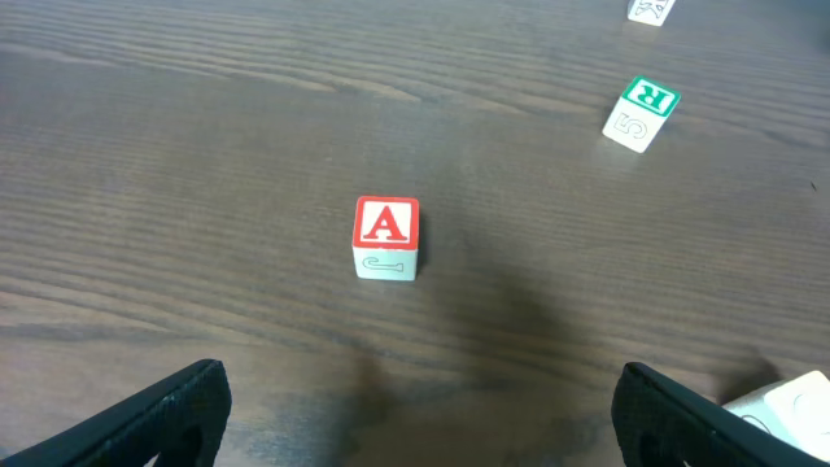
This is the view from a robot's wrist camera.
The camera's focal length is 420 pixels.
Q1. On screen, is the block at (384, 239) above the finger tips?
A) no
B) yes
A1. B)

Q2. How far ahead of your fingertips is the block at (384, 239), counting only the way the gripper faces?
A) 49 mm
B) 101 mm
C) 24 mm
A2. B)

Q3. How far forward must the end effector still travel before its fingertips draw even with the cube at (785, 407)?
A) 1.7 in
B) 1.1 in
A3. A)

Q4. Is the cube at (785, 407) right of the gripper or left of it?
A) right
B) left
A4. A)

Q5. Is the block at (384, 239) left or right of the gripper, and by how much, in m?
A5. 0.015 m to the left.

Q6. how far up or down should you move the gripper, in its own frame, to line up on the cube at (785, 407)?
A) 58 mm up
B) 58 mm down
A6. B)

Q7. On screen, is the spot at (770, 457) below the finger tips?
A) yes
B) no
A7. A)

